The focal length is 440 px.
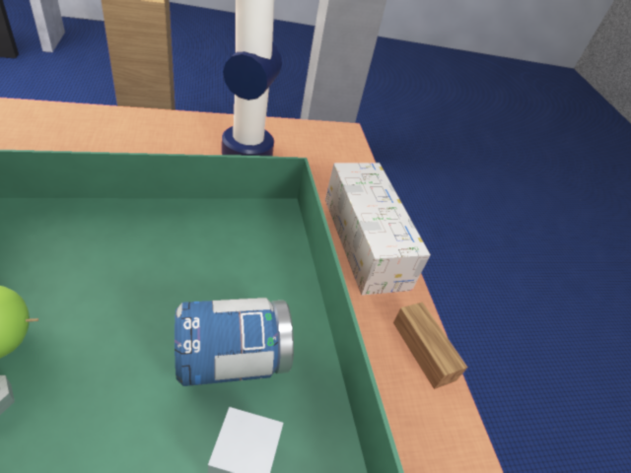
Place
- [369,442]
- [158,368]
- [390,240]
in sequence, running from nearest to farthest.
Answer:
[369,442]
[158,368]
[390,240]

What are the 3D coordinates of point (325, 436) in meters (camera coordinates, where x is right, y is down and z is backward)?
(0.010, 0.189, -0.418)

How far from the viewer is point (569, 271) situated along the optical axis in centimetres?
175.2

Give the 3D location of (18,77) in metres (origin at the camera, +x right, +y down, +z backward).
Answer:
(-1.404, -0.752, -2.079)

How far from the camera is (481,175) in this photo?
2.15 metres

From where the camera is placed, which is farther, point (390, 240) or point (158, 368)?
point (390, 240)

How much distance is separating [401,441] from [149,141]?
0.57 m

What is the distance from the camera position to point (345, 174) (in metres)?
0.61

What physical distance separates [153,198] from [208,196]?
2.92 inches

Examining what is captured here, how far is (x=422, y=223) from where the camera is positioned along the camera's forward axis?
1.81 m

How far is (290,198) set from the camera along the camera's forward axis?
65.8 centimetres

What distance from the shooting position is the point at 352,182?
599 millimetres

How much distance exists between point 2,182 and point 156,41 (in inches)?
47.73

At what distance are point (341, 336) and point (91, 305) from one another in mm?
271

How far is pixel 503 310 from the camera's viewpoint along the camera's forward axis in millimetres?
1543

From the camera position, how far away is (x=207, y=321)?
1.296 feet
